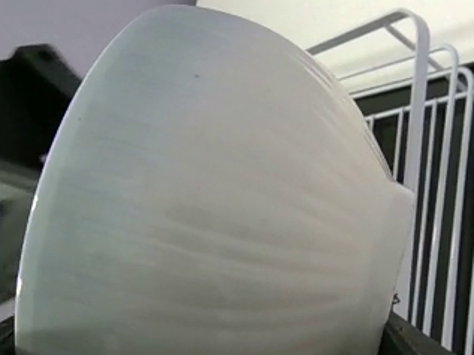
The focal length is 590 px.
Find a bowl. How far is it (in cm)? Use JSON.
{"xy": [204, 243], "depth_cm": 10.3}
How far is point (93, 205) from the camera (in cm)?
10.2
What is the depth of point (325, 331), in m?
0.114
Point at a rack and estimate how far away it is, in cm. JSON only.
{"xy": [443, 183], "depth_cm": 40.0}
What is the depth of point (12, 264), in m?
0.192
